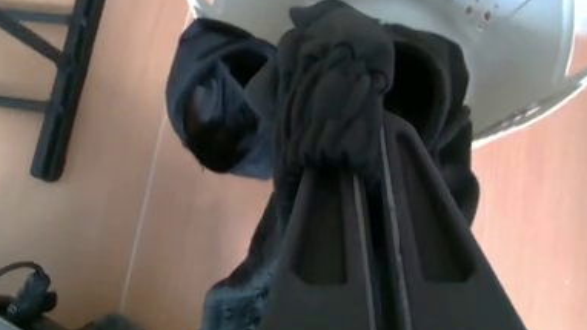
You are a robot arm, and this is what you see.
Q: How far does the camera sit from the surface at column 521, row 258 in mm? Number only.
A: 761
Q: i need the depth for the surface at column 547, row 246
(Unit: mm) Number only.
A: 759
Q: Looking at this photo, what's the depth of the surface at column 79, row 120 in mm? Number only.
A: 893
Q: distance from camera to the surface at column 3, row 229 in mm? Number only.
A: 874
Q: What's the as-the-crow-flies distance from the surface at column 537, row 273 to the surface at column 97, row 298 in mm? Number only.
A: 699
